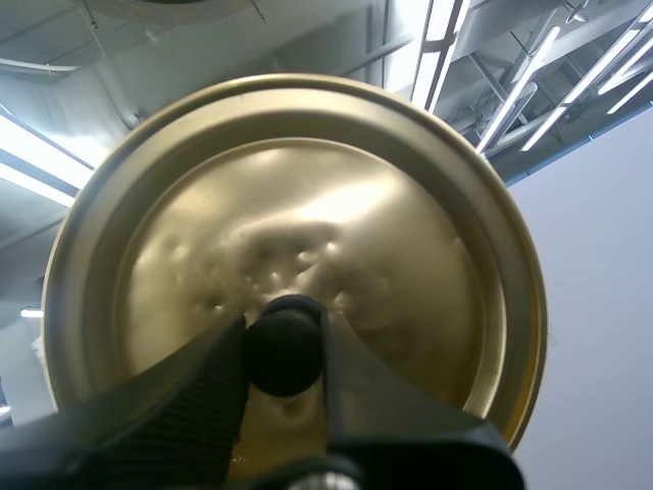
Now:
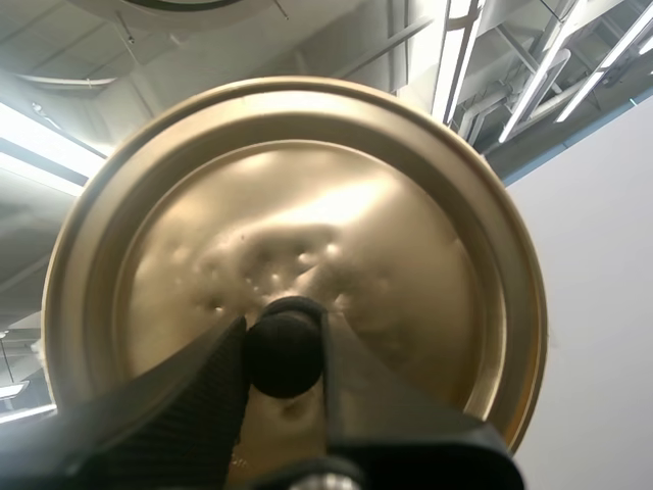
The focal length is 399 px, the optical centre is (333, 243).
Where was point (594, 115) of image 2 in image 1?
[555, 148]
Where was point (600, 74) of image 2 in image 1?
[563, 108]
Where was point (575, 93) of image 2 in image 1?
[541, 124]
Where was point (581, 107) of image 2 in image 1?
[544, 139]
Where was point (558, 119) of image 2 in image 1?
[523, 148]
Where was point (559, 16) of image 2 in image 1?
[528, 51]
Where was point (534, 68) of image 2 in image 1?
[503, 98]
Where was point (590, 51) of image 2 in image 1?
[554, 87]
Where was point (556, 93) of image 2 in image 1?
[522, 123]
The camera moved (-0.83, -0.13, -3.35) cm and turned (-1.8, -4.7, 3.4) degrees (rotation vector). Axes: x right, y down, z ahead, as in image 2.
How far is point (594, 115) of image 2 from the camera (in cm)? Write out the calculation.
Match in image 1: (555, 148)
Lens distortion: small
With the camera's turn undone = (555, 148) rotated by (1.8, 4.7, -3.4) degrees = (595, 115)
Shift in x = 595 - 594 = 1 px, too small to triangulate
Depth ≈ 475.2 cm
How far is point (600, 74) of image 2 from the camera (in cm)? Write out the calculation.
Match in image 1: (563, 108)
Lens distortion: small
With the camera's turn undone = (563, 108) rotated by (1.8, 4.7, -3.4) degrees = (602, 71)
Shift in y = 71 - 74 = -3 px, too small to triangulate
Depth ≈ 400.1 cm
